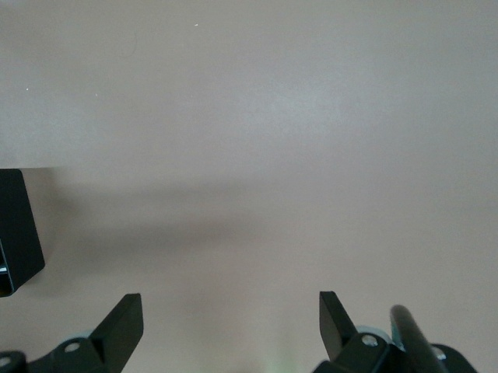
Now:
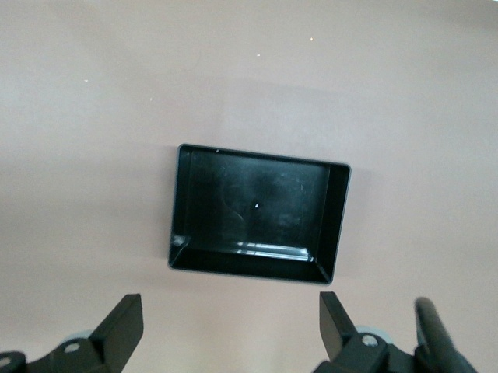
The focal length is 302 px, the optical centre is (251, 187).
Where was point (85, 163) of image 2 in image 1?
[46, 174]
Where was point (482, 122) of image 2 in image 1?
[456, 46]
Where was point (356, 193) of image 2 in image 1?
[332, 152]
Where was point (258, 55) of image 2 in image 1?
[196, 24]
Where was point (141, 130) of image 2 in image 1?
[93, 130]
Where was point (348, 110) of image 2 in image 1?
[304, 64]
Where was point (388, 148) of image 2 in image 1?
[357, 96]
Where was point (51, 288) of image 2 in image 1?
[42, 307]
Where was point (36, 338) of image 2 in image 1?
hidden
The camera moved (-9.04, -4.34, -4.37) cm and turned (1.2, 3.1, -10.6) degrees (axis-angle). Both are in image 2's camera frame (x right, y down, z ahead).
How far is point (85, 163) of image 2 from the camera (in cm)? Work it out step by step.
Same point in image 1: (46, 174)
Lens distortion: small
Without the rotation = (46, 174) rotated by (-1.2, -3.1, 10.6) degrees = (27, 140)
Disparity in x = 27 − 85 = -58 px
Pixels from centre = 27 − 251 = -224 px
Depth = (focal length × move right − pixels from centre × move ahead) / disparity = (302 × (-9.04) − (-224) × (-4.37)) / (-58) = (-2730.08 − 978.88) / (-58) = -3708.96 / (-58) = 63.9 cm
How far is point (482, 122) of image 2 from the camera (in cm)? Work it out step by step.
Same point in image 1: (456, 46)
Lens distortion: small
Without the rotation = (456, 46) rotated by (-1.2, -3.1, 10.6) degrees = (452, 95)
Disparity in x = 452 − 482 = -30 px
Pixels from centre = 452 − 251 = 201 px
Depth = (focal length × move right − pixels from centre × move ahead) / disparity = (302 × (-9.04) − 201 × (-4.37)) / (-30) = (-2730.08 − (-878.37)) / (-30) = -1851.71 / (-30) = 61.7 cm
